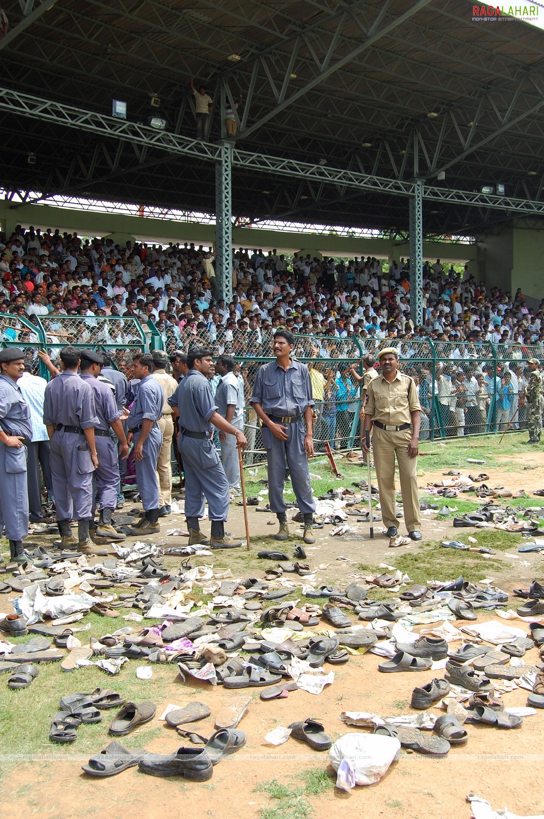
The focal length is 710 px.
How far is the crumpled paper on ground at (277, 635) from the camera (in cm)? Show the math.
Edge pixels: (260, 632), (293, 635)
Physical size ≈ 20.3 cm
Apparent size = √((293 - 260)² + (635 - 632)²) = 33 px
Depth = focal length × physical size / apparent size = 710 × 20.3 / 33 = 436.8 cm
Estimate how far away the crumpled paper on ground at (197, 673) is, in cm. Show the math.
Edge pixels: (179, 673), (216, 674)
Physical size ≈ 20.3 cm
Apparent size = √((216 - 179)² + (674 - 673)²) = 37 px
Depth = focal length × physical size / apparent size = 710 × 20.3 / 37 = 389.5 cm
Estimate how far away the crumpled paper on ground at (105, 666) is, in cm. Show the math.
Edge pixels: (76, 663), (128, 660)
Physical size ≈ 29.8 cm
Apparent size = √((128 - 76)² + (663 - 660)²) = 52 px
Depth = focal length × physical size / apparent size = 710 × 29.8 / 52 = 406.9 cm
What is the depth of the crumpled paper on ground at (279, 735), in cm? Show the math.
Edge pixels: (264, 742), (291, 730)
Physical size ≈ 13.7 cm
Apparent size = √((291 - 264)² + (742 - 730)²) = 30 px
Depth = focal length × physical size / apparent size = 710 × 13.7 / 30 = 324.2 cm
